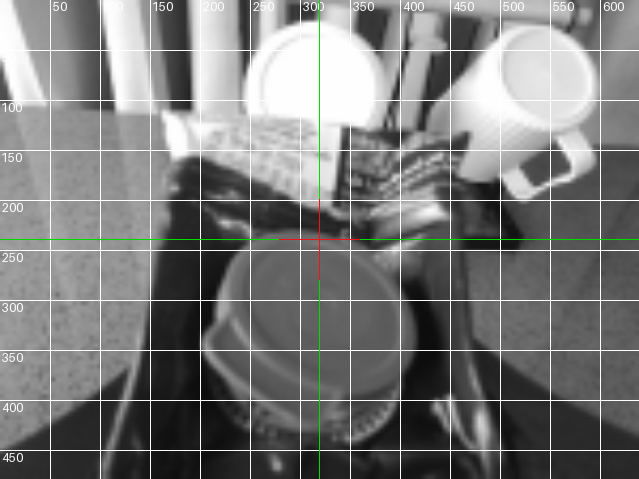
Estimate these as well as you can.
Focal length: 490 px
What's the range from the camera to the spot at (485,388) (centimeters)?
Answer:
7.5
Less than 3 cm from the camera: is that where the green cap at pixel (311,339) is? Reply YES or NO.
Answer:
NO.
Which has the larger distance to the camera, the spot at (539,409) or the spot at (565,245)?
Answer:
spot at (565,245)
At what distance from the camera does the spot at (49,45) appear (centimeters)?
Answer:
50.0
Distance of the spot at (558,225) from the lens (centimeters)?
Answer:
44.7
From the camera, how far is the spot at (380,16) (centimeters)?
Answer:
49.2
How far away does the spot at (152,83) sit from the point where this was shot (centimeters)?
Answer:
52.7
